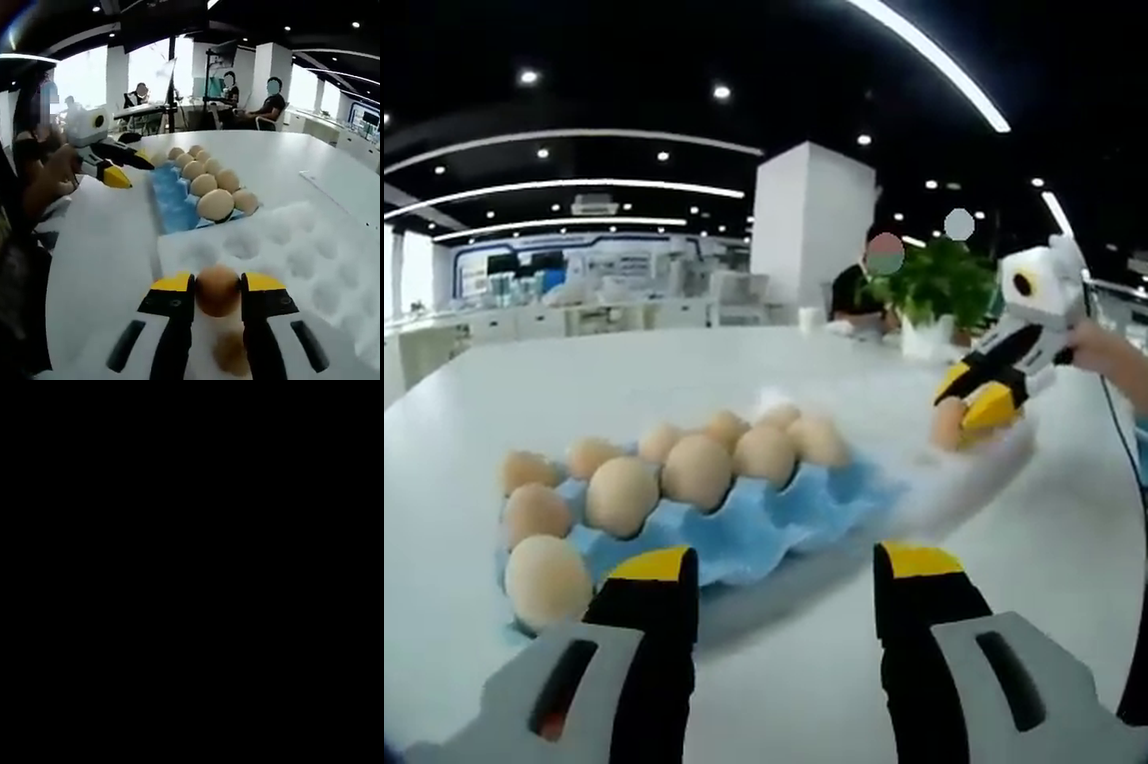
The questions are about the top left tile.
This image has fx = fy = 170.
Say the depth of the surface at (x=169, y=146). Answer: 0.565 m
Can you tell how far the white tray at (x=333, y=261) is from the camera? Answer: 0.133 m
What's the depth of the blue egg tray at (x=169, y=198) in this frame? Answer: 0.261 m
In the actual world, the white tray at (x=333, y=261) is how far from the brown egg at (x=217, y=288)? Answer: 0.160 m
